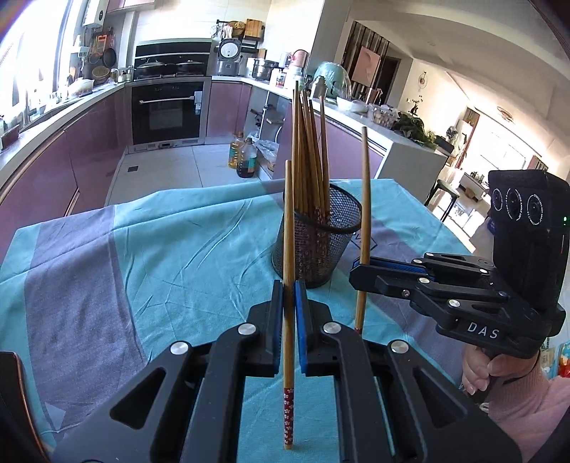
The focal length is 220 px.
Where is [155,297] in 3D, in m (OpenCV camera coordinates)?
(-0.128, 0.066, 0.180)

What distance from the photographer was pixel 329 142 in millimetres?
958

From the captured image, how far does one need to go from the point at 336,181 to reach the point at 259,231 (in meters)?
0.24

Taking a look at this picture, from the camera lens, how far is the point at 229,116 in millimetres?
1990

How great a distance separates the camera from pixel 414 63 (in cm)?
269.6

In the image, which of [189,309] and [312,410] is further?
[189,309]

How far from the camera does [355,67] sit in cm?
253.0

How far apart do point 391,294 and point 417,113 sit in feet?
16.02

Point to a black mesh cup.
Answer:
[317,242]

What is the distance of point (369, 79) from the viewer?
2.77 meters

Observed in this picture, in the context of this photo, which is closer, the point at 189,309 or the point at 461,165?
the point at 189,309

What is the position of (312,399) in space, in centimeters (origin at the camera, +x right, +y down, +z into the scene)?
(2.1, 14.2, 14.2)

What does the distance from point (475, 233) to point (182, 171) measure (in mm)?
4285

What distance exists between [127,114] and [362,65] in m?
3.24

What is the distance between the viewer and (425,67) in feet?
9.08

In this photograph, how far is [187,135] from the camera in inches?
75.55

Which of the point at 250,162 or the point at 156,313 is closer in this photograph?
the point at 156,313

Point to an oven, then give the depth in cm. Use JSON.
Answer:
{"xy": [166, 110], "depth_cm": 162.5}

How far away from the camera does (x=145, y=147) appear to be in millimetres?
1759
